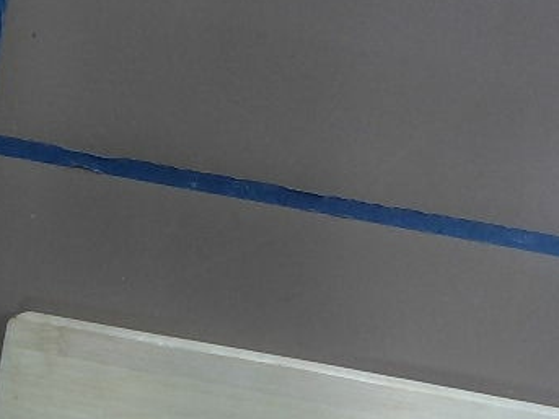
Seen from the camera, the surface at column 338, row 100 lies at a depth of 37.7 centimeters.
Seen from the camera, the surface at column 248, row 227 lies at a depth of 38.3 centimeters.
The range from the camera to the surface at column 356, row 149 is 37.6 centimeters.
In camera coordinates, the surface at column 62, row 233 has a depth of 39.4 centimeters.
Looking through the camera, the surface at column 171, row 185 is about 38.7 centimeters away.
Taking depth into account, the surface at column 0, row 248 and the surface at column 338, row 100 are 18.6 centimeters apart.
